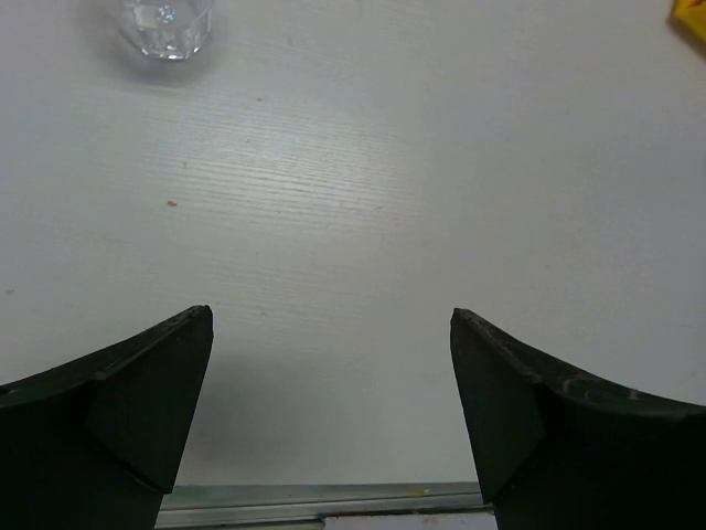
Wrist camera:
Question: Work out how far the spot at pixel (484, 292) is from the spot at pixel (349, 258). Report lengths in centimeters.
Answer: Estimated: 12.6 cm.

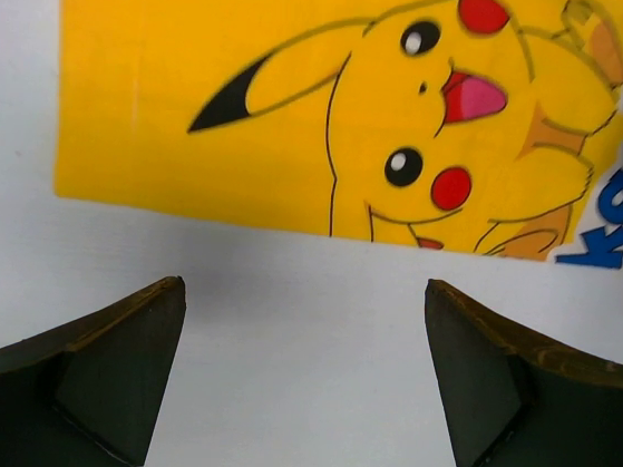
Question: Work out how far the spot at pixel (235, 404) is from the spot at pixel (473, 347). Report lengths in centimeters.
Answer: Estimated: 29.3 cm.

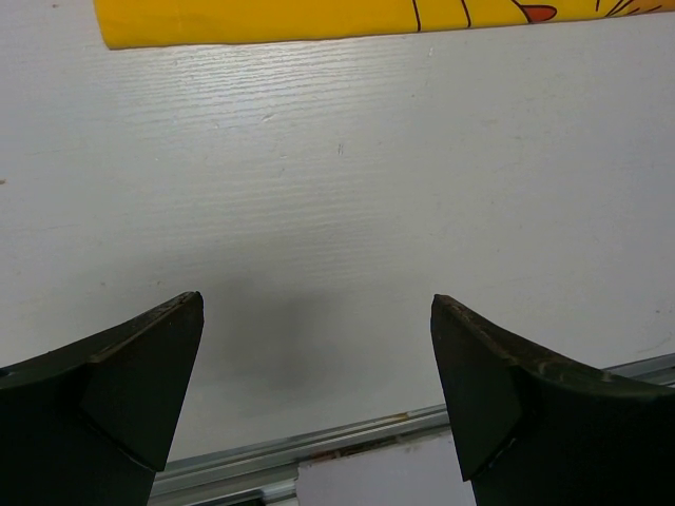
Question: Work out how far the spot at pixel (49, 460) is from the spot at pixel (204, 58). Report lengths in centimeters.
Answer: Estimated: 22.5 cm.

